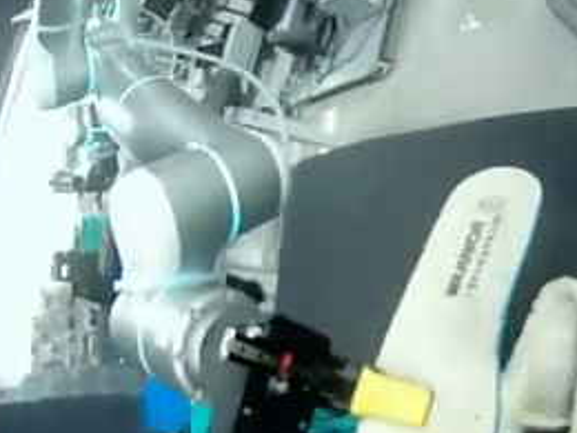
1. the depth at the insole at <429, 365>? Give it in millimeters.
I'd estimate 229 millimeters.
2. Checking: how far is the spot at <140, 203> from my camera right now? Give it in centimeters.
About 39.4 centimeters from the camera.
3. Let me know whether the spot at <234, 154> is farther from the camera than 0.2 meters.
Yes.
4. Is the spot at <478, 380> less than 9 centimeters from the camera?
No.
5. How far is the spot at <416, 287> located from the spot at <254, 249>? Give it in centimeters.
Best guess: 246.0 centimeters.
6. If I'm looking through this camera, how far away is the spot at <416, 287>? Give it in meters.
Roughly 0.266 meters from the viewpoint.
